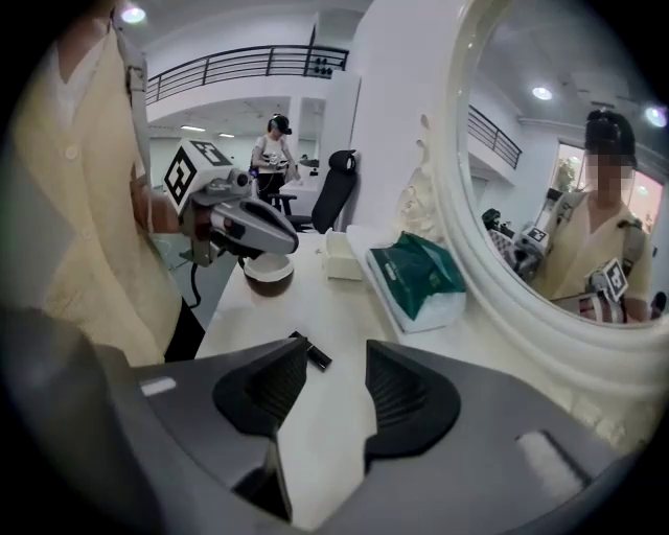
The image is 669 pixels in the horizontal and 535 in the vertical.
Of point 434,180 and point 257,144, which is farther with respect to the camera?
point 257,144

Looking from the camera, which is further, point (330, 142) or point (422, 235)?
point (330, 142)

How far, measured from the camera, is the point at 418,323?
0.547ft

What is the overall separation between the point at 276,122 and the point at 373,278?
2.034 meters

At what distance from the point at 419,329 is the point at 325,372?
0.147m

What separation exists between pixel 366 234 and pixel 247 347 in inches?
14.78

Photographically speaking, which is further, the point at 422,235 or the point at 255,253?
the point at 422,235

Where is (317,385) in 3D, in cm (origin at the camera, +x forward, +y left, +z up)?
(18.9, 2.9, -17.1)

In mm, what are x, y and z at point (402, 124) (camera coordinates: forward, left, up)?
(392, -214, 457)

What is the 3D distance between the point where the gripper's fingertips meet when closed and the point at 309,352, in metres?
0.134

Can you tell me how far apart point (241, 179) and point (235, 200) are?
0.031 metres

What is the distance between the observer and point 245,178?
0.181 m

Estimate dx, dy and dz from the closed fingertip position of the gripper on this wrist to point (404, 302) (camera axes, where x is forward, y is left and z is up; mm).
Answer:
(72, -87, 7)

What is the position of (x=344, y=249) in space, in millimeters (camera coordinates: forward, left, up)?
(389, -17, 37)

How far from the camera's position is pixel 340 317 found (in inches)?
11.70

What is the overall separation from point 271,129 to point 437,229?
6.798 feet

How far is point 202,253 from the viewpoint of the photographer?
177 millimetres

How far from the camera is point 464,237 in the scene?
19.4cm

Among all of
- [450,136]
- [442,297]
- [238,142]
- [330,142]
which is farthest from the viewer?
[238,142]

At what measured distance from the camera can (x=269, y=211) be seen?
204 mm

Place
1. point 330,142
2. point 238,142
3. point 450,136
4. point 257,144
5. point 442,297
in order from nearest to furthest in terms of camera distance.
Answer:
1. point 442,297
2. point 450,136
3. point 330,142
4. point 257,144
5. point 238,142

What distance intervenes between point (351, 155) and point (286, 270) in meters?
1.068

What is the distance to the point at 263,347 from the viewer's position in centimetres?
7.9

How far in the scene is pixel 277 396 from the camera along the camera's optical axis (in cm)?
6.6

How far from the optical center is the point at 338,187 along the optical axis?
105.2 cm

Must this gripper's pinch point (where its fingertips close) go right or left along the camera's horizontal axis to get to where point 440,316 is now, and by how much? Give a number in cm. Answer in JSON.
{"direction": "right", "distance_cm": 13.2}

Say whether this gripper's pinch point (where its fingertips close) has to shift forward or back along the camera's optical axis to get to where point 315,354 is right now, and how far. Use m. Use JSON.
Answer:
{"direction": "forward", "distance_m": 0.102}
